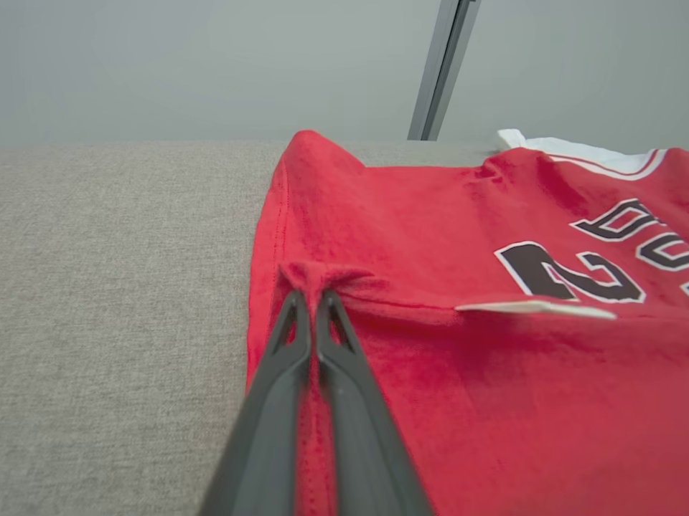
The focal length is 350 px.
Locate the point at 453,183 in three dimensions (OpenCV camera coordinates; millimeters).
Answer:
(78, -54, 260)

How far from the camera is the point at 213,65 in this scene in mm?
485

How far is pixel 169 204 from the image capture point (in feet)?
0.726

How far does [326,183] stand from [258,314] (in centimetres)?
9.3

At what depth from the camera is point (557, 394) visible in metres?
0.142

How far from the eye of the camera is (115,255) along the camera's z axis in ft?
0.593

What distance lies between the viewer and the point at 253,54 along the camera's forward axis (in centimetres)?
48.8

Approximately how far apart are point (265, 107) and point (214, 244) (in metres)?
0.420

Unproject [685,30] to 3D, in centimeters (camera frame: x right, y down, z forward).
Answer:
(59.3, -39.6, 60.4)

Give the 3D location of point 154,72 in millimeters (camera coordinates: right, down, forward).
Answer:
(-270, -265, 473)

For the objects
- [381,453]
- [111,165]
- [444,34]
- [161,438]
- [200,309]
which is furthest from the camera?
[444,34]

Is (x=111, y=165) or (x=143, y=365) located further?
(x=111, y=165)

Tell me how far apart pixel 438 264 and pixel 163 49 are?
494 millimetres

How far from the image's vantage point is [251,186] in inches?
9.74

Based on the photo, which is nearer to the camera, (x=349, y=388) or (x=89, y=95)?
(x=349, y=388)

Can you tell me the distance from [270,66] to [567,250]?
469 millimetres

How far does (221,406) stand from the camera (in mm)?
131

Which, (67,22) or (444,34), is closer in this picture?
(67,22)

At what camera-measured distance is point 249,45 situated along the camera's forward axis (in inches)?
18.86

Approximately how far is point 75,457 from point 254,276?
98mm

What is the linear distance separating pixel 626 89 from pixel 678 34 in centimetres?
11.1

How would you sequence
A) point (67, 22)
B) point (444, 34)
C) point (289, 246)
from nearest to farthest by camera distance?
point (289, 246), point (67, 22), point (444, 34)

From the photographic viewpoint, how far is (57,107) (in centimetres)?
47.0
